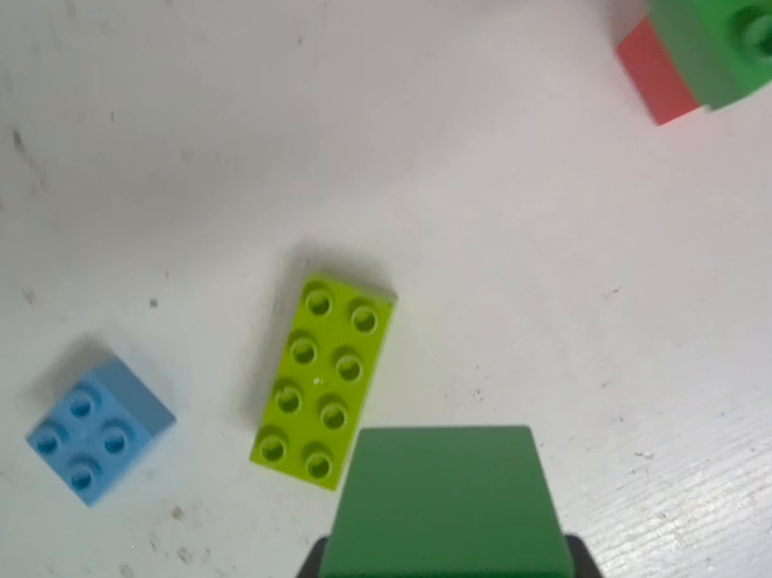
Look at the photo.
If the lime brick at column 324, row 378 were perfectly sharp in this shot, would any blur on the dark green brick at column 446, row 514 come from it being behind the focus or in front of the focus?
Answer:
in front of the focus
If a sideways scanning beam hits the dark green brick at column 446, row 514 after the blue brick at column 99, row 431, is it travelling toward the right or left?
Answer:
right
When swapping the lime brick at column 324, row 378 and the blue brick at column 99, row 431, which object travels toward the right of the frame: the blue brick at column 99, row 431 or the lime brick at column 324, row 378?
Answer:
the blue brick
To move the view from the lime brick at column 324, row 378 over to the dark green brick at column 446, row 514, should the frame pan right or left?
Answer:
right
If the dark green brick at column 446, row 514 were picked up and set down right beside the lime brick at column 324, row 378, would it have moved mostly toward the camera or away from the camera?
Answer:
away from the camera
